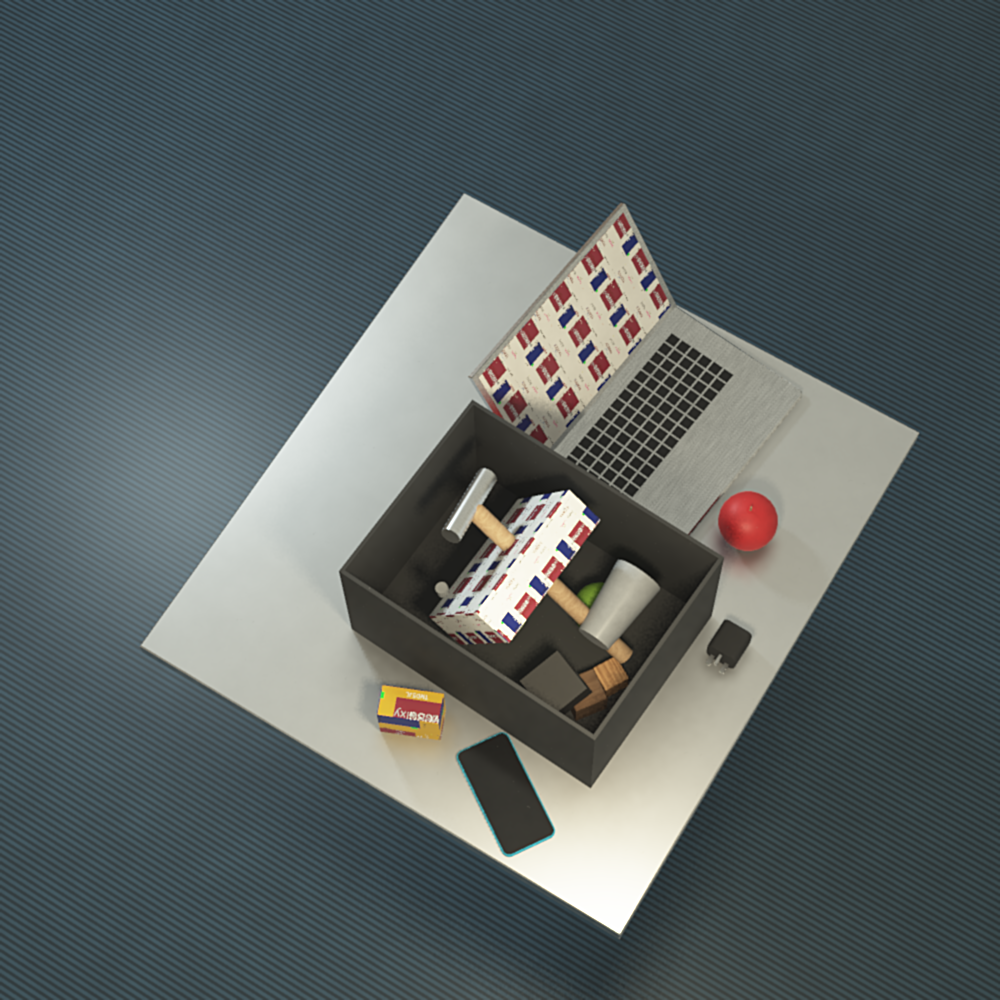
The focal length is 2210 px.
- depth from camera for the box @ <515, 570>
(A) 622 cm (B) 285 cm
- B
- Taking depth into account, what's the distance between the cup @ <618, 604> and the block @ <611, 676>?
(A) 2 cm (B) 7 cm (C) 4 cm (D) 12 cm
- D
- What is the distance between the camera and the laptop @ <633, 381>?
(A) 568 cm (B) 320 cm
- B
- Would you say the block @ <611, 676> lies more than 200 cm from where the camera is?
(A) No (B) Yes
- B
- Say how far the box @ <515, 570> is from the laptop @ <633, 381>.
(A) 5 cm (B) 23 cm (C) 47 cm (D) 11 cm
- C
